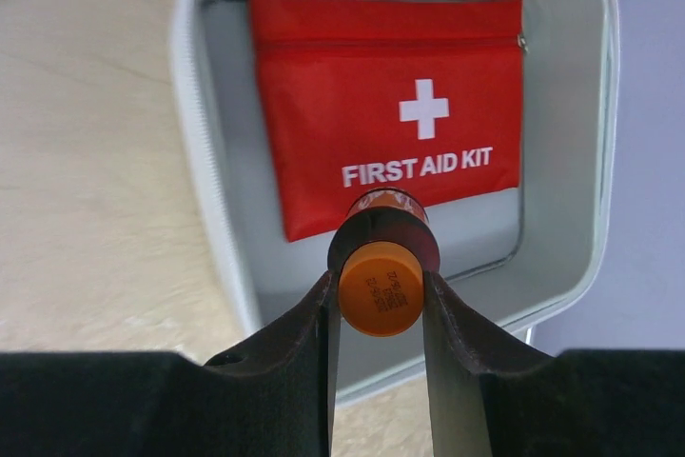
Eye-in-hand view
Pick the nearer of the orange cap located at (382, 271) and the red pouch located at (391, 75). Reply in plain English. I'd say the orange cap.
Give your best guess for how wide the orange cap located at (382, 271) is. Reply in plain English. 0.026 metres or so.
